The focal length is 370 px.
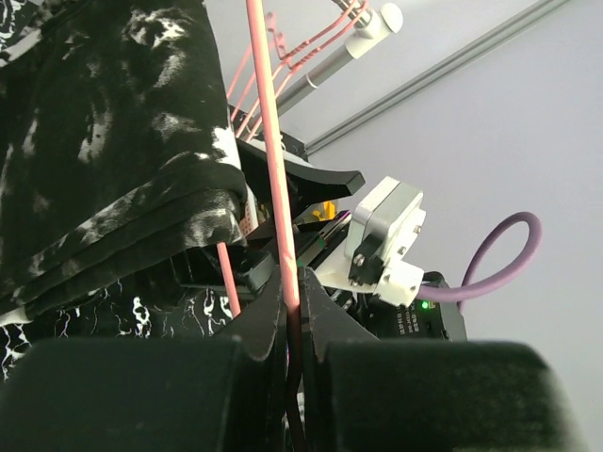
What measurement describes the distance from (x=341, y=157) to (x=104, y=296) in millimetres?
772

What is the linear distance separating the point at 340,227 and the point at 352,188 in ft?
0.104

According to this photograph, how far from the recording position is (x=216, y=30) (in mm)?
733

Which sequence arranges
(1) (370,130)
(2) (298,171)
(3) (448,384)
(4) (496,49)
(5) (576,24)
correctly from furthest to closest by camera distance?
(1) (370,130) > (4) (496,49) > (5) (576,24) > (2) (298,171) > (3) (448,384)

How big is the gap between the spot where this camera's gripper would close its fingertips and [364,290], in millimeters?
73

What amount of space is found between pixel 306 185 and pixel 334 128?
89.0 cm

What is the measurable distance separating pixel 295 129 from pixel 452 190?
0.484 meters

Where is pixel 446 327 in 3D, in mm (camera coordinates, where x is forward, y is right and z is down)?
(233, 91, 62)

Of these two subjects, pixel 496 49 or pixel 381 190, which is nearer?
pixel 381 190

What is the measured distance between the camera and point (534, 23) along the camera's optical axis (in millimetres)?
830

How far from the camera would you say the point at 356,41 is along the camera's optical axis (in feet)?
1.332

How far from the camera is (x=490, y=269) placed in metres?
0.820

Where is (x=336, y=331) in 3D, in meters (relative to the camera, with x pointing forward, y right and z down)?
(0.085, 0.008, 0.024)

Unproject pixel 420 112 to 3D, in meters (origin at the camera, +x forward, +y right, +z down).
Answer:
(0.972, 0.313, -0.311)

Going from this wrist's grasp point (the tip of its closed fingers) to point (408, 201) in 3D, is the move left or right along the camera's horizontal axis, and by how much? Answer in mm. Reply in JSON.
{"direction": "right", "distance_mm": 58}

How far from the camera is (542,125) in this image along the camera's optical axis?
0.792 meters

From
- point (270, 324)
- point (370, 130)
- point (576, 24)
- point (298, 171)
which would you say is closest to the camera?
point (270, 324)

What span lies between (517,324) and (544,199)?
0.271 m

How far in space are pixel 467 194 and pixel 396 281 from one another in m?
0.756

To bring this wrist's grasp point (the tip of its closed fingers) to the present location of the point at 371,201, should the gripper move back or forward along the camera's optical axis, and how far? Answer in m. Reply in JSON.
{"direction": "forward", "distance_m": 0.044}

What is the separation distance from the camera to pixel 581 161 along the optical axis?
29.11 inches

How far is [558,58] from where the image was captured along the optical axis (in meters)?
0.792

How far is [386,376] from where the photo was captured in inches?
1.44

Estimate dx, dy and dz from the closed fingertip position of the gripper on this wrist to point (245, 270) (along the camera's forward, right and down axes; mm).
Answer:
(46, -29, 3)

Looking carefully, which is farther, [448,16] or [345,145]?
[345,145]

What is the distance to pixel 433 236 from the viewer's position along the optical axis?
0.900 m
